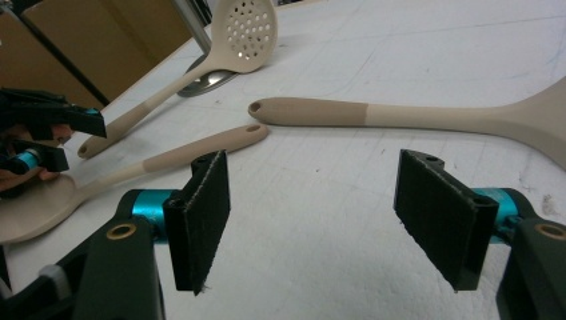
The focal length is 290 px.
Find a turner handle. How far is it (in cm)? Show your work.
Location: (96, 143)
Opposite edges: (79, 156), (207, 65)
Apparent size = sqrt((207 - 79)^2 + (156 - 65)^2) = 157 px
Actual size ≈ 21.3 cm
Distance from the camera = focal length * actual size / apparent size = 290 * 21.3 / 157 = 39.3 cm
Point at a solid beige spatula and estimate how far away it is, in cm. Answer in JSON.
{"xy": [527, 122], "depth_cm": 14.6}
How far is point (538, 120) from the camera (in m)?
0.143
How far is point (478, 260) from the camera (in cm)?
6.7
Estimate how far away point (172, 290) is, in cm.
18.1
